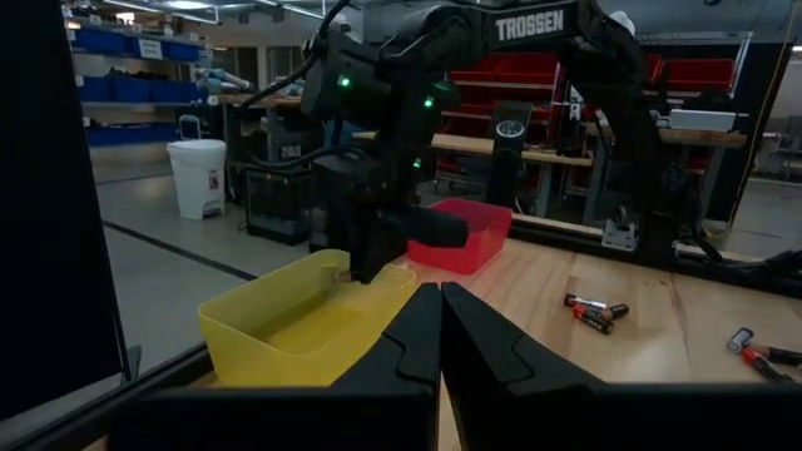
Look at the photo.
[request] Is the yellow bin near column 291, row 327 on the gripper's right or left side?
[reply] left
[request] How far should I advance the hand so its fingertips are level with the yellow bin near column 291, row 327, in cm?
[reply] 27.2 cm
